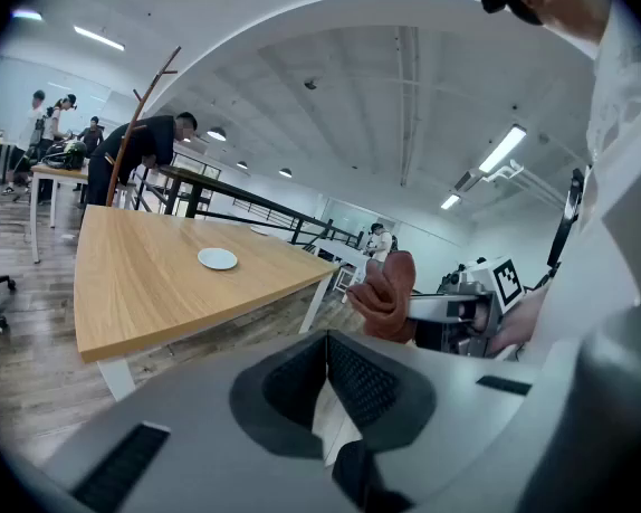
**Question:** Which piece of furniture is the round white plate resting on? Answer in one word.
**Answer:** Table

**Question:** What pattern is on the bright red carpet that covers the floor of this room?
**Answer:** There is no red carpet; the floor has greyish-brown wood-look planks.

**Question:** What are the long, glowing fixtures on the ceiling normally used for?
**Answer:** They are normally used to light up the room.

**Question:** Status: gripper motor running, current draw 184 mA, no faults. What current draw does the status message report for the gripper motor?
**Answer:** 184 mA

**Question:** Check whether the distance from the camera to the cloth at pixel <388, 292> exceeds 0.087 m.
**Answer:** Yes

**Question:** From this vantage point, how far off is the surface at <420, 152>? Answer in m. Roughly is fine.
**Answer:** About 3.2 m

